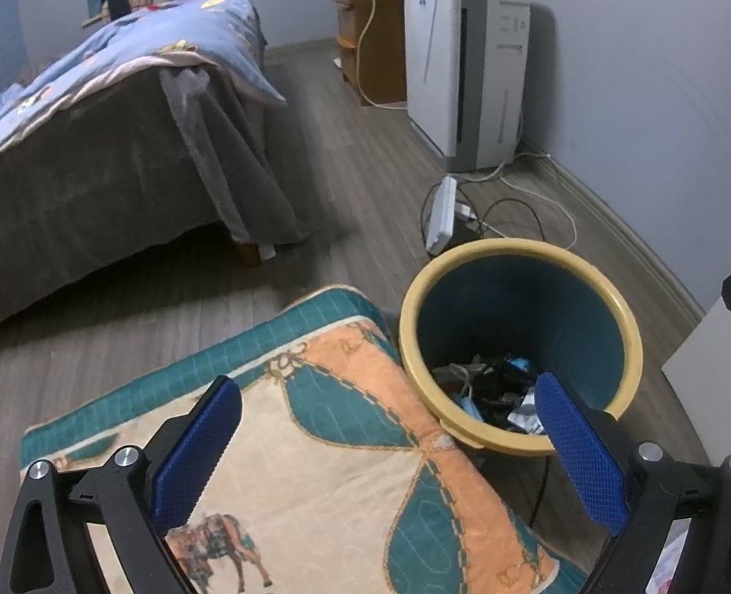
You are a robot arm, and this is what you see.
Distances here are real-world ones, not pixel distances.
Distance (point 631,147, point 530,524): 768 mm.
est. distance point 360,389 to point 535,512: 351 mm.
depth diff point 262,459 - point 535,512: -122 mm.
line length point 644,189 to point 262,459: 854 mm.
